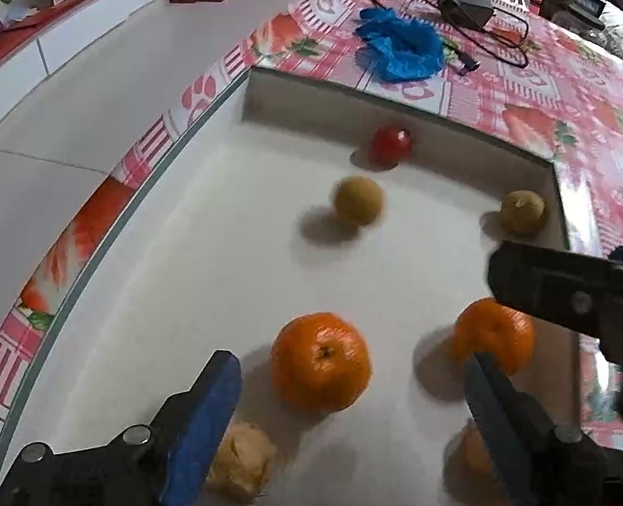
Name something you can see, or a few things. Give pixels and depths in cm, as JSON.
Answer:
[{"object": "red tomato", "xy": [393, 144], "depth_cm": 22.3}, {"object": "blue cloth", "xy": [402, 45], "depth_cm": 32.7}, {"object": "shallow white tray", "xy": [210, 269], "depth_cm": 18.4}]

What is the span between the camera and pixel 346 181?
0.192 m

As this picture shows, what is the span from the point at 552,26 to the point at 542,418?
2.314 feet

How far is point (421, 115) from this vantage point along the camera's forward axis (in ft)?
0.723

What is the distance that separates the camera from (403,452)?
0.140 metres

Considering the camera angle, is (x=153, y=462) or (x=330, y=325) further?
(x=330, y=325)

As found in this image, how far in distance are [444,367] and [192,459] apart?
0.122m

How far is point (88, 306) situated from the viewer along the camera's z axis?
0.481 feet

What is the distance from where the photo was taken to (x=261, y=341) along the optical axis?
0.165 meters

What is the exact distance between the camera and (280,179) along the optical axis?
0.220m

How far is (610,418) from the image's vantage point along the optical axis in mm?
148

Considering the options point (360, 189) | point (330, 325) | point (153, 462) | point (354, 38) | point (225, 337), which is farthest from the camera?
point (354, 38)

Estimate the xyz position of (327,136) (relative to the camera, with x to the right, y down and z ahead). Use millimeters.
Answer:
(9, -75, 243)

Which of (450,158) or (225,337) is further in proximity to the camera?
(450,158)

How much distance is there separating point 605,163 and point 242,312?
33.8 cm

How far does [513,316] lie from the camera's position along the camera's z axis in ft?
0.467

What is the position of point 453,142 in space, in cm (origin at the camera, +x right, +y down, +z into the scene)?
(8.8, -7.0, 22.4)

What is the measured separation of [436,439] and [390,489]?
29 mm
